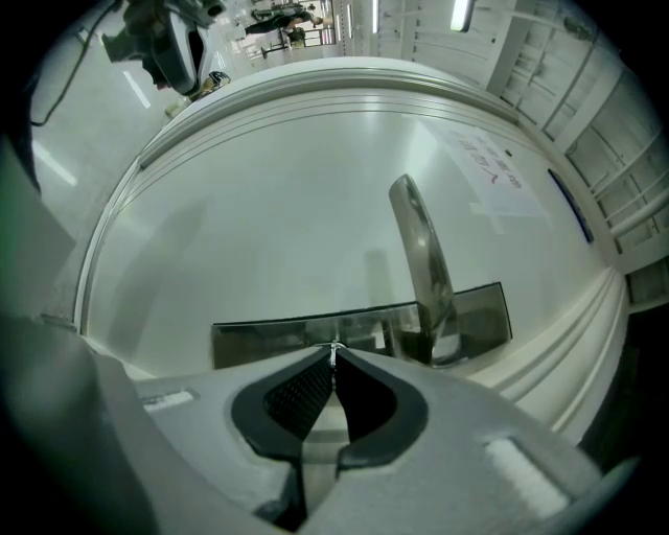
* **3D dist the handle at pixel (417, 251) to point (371, 235):** 8 centimeters
* **the lock plate at pixel (273, 341) distance from viewpoint:** 13 centimeters
* **point (268, 270) or the small silver key at pixel (333, 355) in front:** the small silver key at pixel (333, 355)
* **larger camera distance point (281, 184) or point (417, 260):** point (281, 184)
